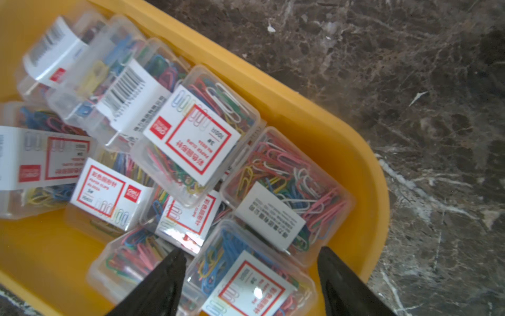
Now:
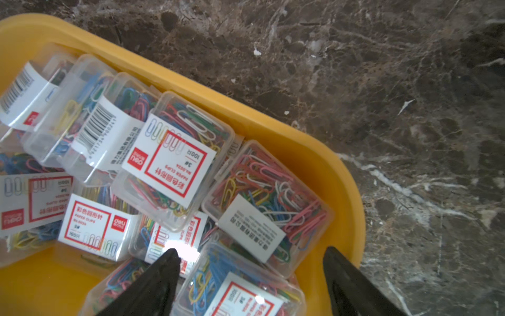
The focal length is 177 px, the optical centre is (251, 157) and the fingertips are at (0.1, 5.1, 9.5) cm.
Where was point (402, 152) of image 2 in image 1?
[410, 144]
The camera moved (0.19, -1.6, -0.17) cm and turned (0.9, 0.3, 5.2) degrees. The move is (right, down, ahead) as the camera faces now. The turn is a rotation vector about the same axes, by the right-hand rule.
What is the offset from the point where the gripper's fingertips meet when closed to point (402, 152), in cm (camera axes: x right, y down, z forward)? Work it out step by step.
Same point in image 1: (410, 144)
Lens distortion: small
With the camera's turn undone = (410, 144) rotated by (-0.9, -0.3, -5.2) degrees = (406, 133)
Shift in y = 133 - 152 = -19 px
Pixels from centre = 133 - 157 = -24 px
Depth = (focal length · move down - pixels from centre · move ahead) / shift = (177 · (-1.6) - (-24) · (-0.17)) / (-19) = (-283.2 - 4.08) / (-19) = -287.28 / (-19) = 15.1 cm
Right of the camera = (x - centre x) · depth / focal length = (402 - 251) · 15.1 / 177 = 12.9 cm
Down from the camera = (y - centre y) · depth / focal length = (152 - 157) · 15.1 / 177 = -0.4 cm
From the fingertips = (right, down, depth) - fingertips = (12.9, -0.4, 15.1) - (0.1, 5.1, 9.5) = (12.8, -5.5, 5.6) cm
Between the fingers? no
